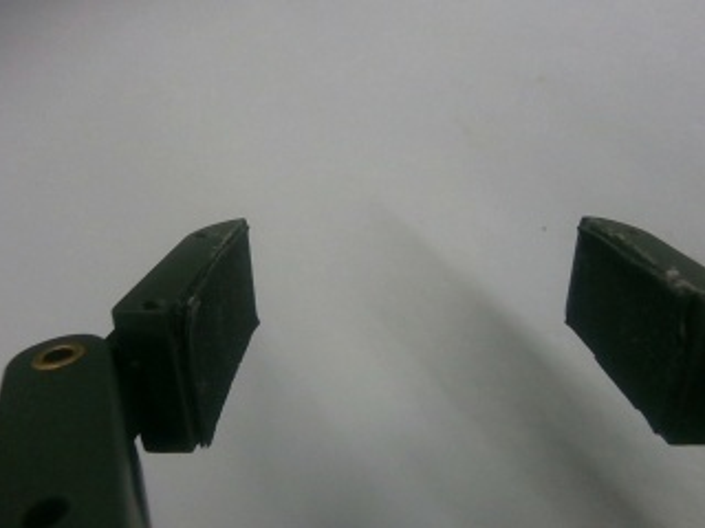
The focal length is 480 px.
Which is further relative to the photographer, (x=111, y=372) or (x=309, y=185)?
(x=309, y=185)

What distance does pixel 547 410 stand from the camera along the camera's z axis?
0.119m

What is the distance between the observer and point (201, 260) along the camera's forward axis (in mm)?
84

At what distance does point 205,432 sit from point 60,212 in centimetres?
16.4

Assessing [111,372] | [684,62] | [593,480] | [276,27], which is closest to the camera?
[111,372]

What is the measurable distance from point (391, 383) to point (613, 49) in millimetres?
139

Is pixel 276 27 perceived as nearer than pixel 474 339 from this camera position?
No

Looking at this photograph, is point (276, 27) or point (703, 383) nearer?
point (703, 383)

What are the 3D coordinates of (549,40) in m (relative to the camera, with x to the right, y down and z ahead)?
(0.073, -0.082, 0.171)

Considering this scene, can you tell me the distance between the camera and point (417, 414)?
0.128m

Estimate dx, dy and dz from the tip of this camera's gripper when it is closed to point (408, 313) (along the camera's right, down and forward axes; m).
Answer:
(0.002, 0.008, 0.029)

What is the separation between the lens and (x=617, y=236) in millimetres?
84

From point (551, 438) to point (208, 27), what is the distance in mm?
225

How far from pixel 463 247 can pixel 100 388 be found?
108 mm

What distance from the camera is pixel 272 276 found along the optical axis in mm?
160

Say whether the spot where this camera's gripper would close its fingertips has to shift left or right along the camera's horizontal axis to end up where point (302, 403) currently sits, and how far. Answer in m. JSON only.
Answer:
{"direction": "left", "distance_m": 0.029}

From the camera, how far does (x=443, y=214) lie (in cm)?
15.2

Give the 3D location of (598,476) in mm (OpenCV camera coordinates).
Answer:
(58, 51, 110)

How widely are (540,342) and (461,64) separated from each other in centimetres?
10.9

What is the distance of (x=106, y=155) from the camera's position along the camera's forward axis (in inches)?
8.25

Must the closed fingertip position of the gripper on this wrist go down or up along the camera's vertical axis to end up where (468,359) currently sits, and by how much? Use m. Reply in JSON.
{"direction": "down", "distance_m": 0.020}

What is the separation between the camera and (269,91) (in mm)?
199

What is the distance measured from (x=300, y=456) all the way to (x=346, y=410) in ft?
0.057

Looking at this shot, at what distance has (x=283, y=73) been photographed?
20.1 centimetres

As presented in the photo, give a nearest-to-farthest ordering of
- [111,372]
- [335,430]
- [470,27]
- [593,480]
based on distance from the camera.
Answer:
[111,372] → [593,480] → [335,430] → [470,27]

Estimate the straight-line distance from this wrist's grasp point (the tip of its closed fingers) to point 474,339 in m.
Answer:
0.032

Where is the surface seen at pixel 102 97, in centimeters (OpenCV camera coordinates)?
(-11.6, -7.7, 22.8)
